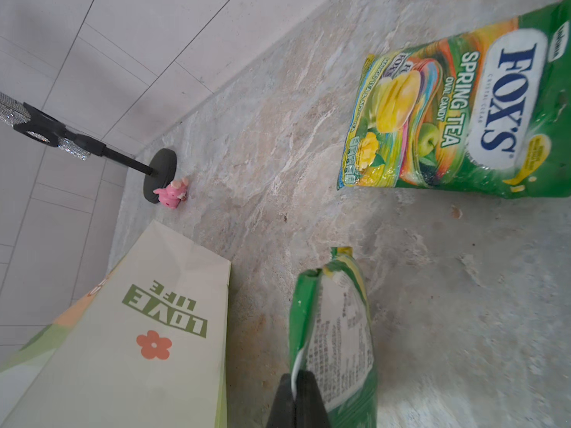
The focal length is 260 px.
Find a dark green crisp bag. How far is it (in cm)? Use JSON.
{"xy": [470, 110], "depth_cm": 18.8}
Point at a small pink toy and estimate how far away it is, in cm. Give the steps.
Location: (173, 194)
Edges: (160, 201), (187, 188)
Apparent size = sqrt((187 - 160)**2 + (201 - 188)**2) = 30 px
Physical size ~ 5.6 cm
Distance = focal length * physical size / apparent size = 260 * 5.6 / 30 = 48.5 cm
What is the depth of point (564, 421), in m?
0.145
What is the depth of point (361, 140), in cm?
23.6
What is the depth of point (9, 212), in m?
0.583
